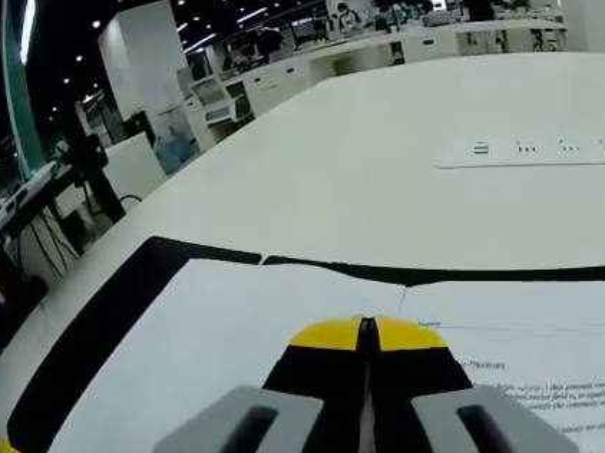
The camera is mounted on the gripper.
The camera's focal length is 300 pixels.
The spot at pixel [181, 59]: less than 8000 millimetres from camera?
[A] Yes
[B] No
[A]
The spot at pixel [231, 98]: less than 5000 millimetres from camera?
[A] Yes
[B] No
[A]
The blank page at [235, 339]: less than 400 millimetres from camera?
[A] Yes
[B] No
[A]
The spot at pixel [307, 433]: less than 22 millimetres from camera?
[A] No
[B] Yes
[A]
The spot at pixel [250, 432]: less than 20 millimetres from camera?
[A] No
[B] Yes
[A]
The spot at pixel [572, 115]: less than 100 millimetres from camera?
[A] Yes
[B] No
[B]
